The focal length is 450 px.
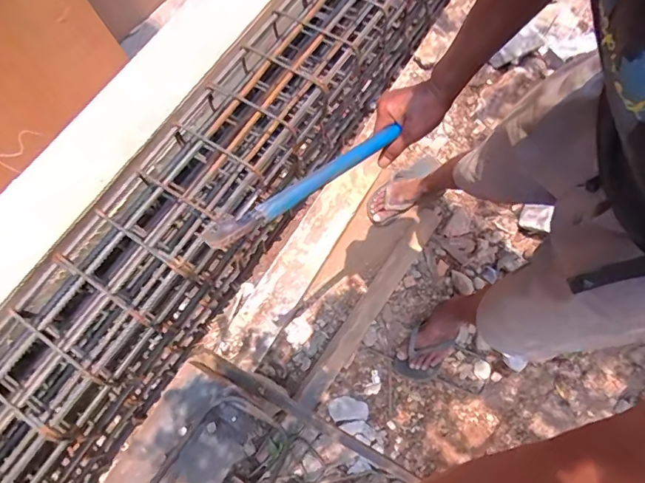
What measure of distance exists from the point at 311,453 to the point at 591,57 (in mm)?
1106

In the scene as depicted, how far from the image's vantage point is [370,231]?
1472mm

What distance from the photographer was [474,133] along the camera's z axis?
155.8 centimetres

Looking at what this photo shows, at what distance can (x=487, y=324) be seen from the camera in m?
0.816

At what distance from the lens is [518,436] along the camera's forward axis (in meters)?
1.189

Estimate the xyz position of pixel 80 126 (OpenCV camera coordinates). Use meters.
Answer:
(-0.576, -0.274, 1.072)

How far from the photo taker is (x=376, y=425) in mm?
1252

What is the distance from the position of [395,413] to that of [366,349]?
193mm

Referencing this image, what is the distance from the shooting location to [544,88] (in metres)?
0.693

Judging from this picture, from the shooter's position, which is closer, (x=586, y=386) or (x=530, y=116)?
(x=530, y=116)

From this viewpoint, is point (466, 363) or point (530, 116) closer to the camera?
point (530, 116)

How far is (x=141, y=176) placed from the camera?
102.9 centimetres

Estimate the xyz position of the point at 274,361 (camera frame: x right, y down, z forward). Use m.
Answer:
(-0.141, 0.356, 1.331)

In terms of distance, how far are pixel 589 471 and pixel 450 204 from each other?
1.220 m

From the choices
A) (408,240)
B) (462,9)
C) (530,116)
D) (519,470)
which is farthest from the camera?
(462,9)

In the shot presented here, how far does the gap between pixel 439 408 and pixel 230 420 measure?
86.1cm

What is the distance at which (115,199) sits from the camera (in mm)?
1002

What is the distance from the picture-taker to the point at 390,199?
1439 millimetres

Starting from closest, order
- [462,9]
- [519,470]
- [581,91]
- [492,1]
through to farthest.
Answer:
[519,470]
[492,1]
[581,91]
[462,9]

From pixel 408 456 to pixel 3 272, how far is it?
45.70 inches

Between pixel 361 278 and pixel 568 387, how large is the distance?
63.3 centimetres

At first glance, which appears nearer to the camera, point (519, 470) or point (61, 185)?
point (519, 470)

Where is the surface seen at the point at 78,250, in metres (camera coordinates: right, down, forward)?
(-0.568, 0.021, 1.045)
